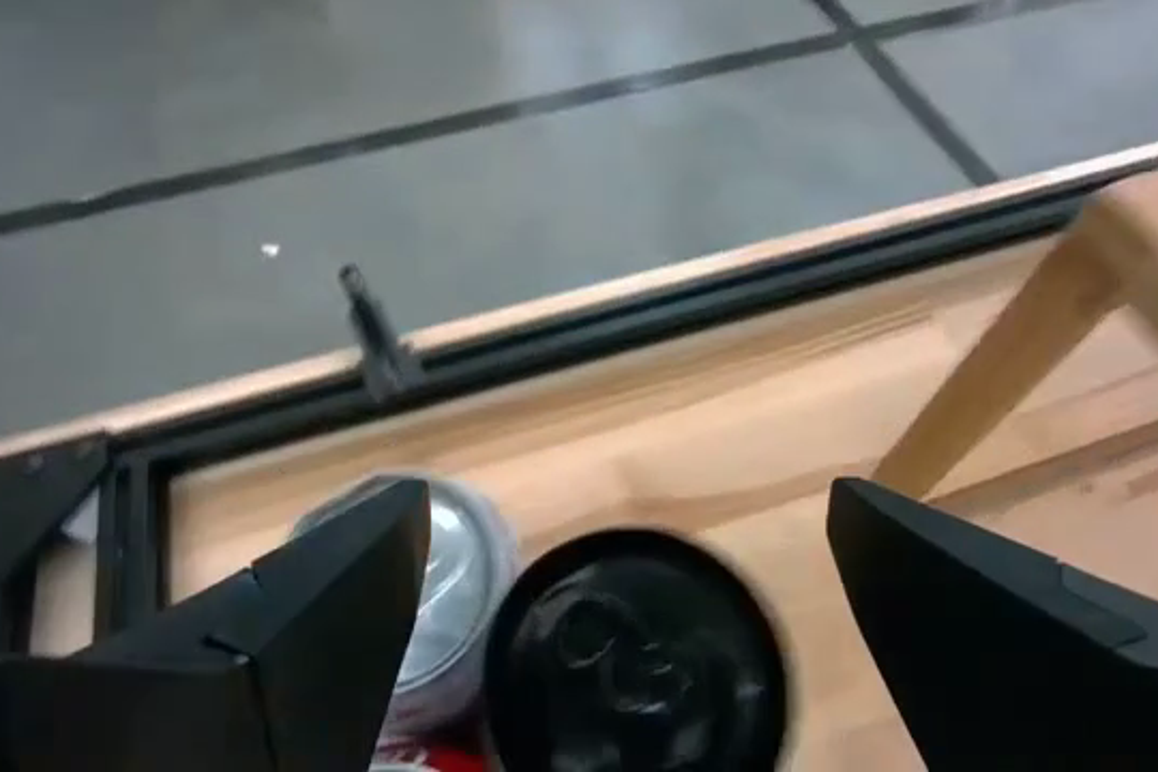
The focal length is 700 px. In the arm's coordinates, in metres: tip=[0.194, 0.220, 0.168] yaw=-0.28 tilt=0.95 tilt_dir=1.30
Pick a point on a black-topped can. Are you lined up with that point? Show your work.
Black-topped can: pixel (629, 657)
Going straight down, the gripper lands at: (626, 592)
Error right in the image ~ -0.001 m
Error up in the image ~ -0.013 m
Image right, in the arm's axes = (cos(yaw), sin(yaw)) = (cos(-0.28), sin(-0.28)) = (0.961, -0.276)
Image up, in the arm's axes = (-sin(yaw), cos(yaw)) = (0.276, 0.961)
Move = error right * image right + error up * image up = -0.001 * (0.961, -0.276) + (-0.013) * (0.276, 0.961) = (-0.005, -0.012) m
New position = tip + move = (0.194, 0.220) + (-0.005, -0.012) = (0.189, 0.208) m
Distance to move = sqrt((-0.005)**2 + (-0.012)**2) = 0.013 m
Lined up (within 0.02 m)? 0.013 < 0.02, so yes
